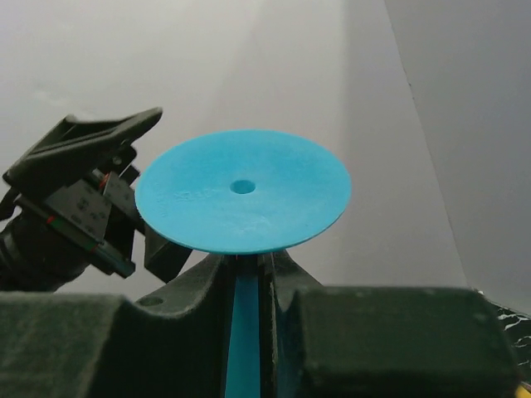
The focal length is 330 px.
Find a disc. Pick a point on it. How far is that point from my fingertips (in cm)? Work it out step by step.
Where the fingertips would meet: at (248, 238), depth: about 14.9 cm
Disc: at (238, 191), depth: about 11.5 cm
Forward = object depth - fingertip depth = 11.5 - 14.9 = -3.4 cm
Right of the fingertips: about -0.2 cm
Down from the fingertips: about -2.1 cm
Straight-line distance = sqrt(forward^2 + right^2 + down^2) = sqrt((-3.4)^2 + (-0.2)^2 + (-2.1)^2) = 4.0 cm
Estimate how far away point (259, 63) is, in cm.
59.3
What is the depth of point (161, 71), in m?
0.544
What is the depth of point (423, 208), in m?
0.733
